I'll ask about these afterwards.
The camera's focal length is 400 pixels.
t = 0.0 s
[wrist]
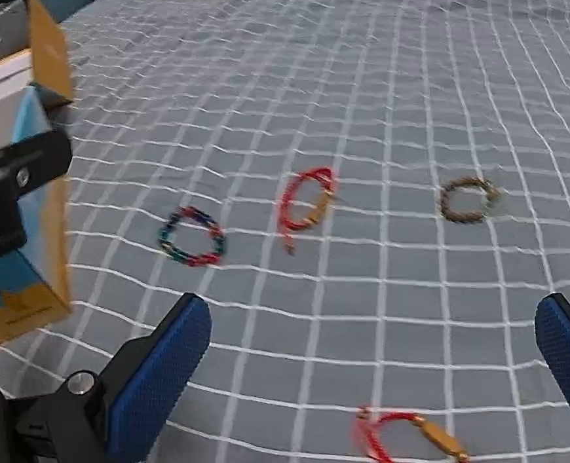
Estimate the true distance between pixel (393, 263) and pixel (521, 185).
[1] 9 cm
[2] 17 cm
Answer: [2] 17 cm
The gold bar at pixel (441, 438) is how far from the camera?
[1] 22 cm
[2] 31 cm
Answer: [1] 22 cm
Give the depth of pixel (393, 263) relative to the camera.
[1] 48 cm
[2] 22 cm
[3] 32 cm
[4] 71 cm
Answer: [3] 32 cm
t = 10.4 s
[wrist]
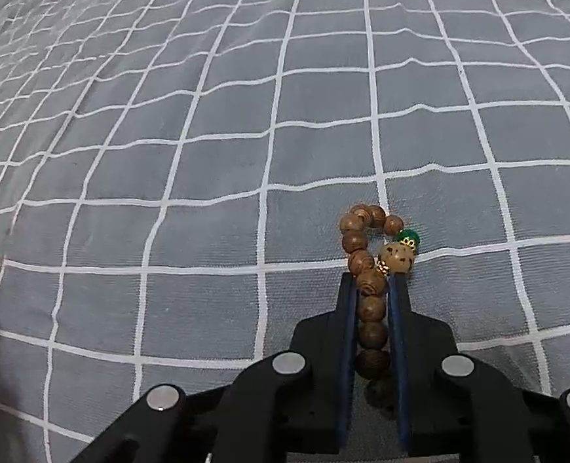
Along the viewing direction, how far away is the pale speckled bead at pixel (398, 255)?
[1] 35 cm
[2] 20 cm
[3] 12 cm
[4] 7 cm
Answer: [3] 12 cm
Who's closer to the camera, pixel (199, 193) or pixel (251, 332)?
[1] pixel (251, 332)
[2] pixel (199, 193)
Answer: [1] pixel (251, 332)
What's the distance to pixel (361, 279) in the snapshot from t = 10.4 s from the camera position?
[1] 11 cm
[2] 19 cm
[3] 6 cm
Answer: [1] 11 cm
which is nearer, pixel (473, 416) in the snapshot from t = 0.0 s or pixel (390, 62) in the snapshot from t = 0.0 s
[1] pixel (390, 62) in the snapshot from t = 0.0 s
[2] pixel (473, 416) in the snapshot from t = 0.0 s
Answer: [2] pixel (473, 416) in the snapshot from t = 0.0 s
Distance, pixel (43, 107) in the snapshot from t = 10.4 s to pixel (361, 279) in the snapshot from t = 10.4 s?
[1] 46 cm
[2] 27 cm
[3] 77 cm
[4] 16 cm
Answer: [2] 27 cm
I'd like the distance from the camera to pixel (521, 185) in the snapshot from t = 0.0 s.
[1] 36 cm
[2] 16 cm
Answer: [1] 36 cm
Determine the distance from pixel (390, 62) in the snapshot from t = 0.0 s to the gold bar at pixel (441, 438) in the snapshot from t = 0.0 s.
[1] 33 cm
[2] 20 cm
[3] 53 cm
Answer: [3] 53 cm
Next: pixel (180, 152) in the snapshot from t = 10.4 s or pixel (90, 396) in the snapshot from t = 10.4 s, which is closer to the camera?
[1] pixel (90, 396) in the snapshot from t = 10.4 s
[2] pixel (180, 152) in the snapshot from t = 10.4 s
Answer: [1] pixel (90, 396) in the snapshot from t = 10.4 s
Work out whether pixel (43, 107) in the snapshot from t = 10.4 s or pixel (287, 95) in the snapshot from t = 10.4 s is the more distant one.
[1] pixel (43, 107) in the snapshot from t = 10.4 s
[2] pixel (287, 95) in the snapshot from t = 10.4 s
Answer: [1] pixel (43, 107) in the snapshot from t = 10.4 s
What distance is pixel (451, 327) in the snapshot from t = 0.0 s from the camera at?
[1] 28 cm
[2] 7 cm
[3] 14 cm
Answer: [1] 28 cm
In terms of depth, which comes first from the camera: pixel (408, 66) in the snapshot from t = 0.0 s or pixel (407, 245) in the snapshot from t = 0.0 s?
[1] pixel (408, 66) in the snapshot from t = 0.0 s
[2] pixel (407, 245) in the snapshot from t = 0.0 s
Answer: [2] pixel (407, 245) in the snapshot from t = 0.0 s
